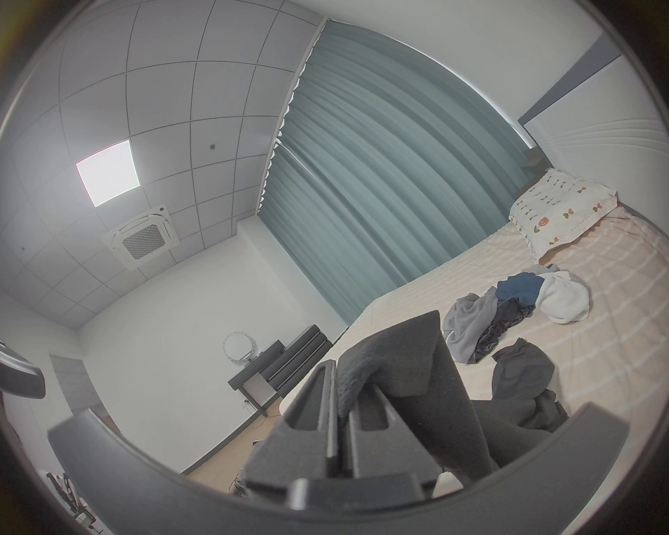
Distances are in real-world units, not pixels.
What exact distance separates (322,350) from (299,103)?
356.9 cm

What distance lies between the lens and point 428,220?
1528mm

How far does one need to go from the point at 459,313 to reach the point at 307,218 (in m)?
2.37

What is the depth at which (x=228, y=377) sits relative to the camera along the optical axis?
2.33 m

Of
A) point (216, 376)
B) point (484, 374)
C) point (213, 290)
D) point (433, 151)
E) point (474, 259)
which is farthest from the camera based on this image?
point (213, 290)

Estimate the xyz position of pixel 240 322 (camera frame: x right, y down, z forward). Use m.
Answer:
(-1.580, 0.917, 2.784)

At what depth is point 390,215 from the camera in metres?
1.75

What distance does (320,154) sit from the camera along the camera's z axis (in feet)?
6.16

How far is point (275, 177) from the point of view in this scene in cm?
255.8

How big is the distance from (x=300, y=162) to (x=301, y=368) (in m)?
3.00

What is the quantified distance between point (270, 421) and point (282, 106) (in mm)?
4240

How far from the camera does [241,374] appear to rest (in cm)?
215.7

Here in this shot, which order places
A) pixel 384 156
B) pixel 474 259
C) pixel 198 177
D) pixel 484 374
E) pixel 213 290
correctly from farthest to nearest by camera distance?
pixel 213 290 > pixel 198 177 > pixel 384 156 > pixel 474 259 > pixel 484 374

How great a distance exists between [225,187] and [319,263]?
185.7cm

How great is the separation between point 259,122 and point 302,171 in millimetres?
852

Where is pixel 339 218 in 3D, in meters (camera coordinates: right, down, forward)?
(0.071, -0.607, 2.198)

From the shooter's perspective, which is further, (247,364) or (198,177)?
(247,364)

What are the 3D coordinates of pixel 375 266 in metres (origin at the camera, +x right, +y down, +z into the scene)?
(0.515, -0.011, 2.202)

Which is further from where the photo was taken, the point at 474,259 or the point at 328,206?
the point at 328,206

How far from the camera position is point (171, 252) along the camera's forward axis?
2.31 meters

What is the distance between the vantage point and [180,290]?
2.53 metres

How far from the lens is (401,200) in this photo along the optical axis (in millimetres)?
1601
